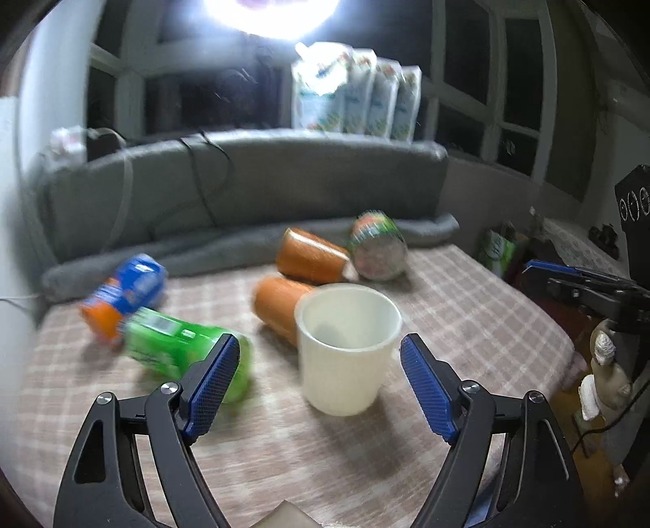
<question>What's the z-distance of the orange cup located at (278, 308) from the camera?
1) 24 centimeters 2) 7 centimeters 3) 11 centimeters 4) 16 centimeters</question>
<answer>1) 24 centimeters</answer>
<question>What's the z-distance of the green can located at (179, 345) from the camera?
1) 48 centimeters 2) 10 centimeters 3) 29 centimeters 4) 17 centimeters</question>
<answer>4) 17 centimeters</answer>
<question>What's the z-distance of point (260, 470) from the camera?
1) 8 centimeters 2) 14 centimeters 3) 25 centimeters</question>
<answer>2) 14 centimeters</answer>
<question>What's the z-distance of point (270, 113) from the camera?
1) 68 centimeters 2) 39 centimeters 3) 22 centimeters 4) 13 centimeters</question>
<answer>2) 39 centimeters</answer>
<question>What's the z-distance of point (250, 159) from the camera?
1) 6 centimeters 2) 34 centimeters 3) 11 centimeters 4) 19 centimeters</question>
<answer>2) 34 centimeters</answer>
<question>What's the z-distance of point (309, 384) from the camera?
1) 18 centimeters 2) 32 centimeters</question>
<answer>1) 18 centimeters</answer>
